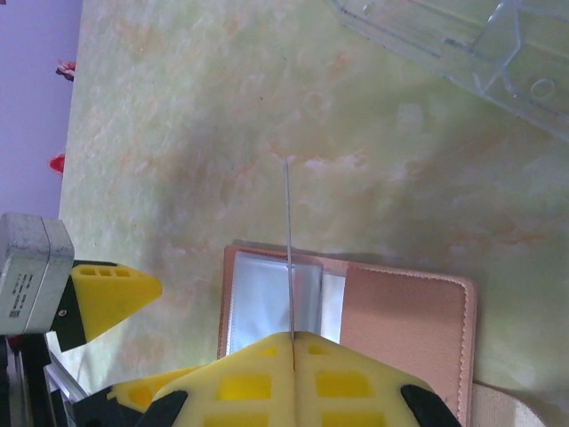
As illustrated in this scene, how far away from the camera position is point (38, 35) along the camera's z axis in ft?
1.99

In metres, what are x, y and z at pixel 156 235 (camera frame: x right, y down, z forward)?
(-0.123, 0.020, 0.326)

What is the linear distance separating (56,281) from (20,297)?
14mm

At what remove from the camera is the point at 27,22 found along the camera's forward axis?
596 mm

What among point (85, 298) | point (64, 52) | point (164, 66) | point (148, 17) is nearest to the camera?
point (85, 298)

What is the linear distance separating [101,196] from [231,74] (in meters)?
0.27

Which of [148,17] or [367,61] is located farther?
[148,17]

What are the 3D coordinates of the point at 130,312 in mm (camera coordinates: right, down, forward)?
(-118, 74, 260)

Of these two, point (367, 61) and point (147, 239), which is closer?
point (367, 61)

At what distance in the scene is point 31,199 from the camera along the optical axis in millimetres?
606

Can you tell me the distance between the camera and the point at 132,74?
0.40m

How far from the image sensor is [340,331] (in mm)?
177

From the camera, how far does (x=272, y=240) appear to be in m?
0.22

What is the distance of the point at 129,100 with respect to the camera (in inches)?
15.87

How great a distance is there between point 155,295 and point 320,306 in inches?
5.86

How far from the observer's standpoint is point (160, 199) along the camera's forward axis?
12.91 inches

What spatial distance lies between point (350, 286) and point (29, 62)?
27.90 inches

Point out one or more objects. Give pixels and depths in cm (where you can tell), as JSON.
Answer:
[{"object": "open card holder", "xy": [404, 311], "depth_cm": 15.8}, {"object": "sleeve", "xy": [258, 307], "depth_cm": 21.0}, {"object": "edge-on card", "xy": [288, 233]}]
